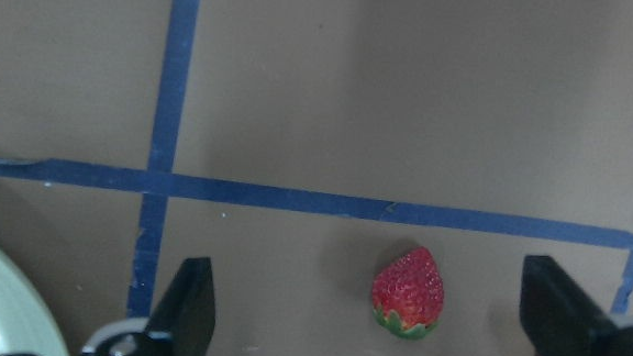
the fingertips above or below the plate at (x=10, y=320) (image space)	Above
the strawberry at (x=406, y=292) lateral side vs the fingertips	Right
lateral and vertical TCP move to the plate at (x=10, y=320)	Left: 13.3 centimeters, down: 3.4 centimeters
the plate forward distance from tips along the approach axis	2.6 centimeters
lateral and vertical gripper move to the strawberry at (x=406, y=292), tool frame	Right: 1.9 centimeters, down: 3.2 centimeters
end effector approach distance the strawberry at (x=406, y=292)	4.9 centimeters
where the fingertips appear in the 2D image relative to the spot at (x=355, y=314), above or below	Above
